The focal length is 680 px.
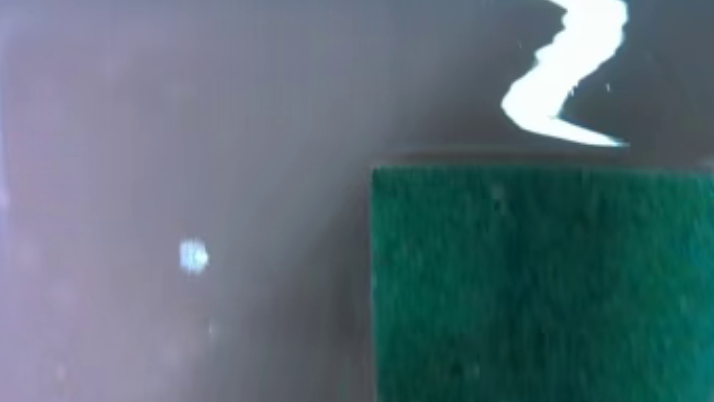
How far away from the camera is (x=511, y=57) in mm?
122

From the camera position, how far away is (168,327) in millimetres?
138

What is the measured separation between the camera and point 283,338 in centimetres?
13.4

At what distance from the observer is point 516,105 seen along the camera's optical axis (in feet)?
0.403

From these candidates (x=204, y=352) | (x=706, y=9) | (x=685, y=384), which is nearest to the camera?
(x=685, y=384)

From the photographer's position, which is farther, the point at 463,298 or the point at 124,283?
the point at 124,283

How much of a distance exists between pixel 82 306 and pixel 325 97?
6.3 centimetres

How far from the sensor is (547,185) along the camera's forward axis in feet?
0.312

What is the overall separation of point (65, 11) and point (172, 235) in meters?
0.046

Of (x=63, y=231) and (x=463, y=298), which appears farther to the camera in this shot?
(x=63, y=231)

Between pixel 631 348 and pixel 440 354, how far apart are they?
0.091 ft

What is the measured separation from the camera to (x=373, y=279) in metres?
0.100

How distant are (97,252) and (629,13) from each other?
10.9 centimetres

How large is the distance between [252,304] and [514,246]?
5.9 cm

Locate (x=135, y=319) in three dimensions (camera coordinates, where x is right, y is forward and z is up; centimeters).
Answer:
(-4.2, 13.9, -2.3)

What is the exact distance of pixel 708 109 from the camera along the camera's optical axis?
0.379 feet

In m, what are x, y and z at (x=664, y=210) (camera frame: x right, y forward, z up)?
(0.044, 0.091, -0.001)

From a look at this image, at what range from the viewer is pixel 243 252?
0.135 metres

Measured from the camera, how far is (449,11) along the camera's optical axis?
12.4cm

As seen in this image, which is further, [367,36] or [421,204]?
[367,36]

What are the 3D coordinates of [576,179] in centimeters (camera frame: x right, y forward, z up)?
(3.2, 9.4, 0.3)

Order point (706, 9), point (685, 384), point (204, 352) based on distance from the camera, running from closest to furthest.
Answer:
1. point (685, 384)
2. point (706, 9)
3. point (204, 352)

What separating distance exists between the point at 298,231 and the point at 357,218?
0.011 metres
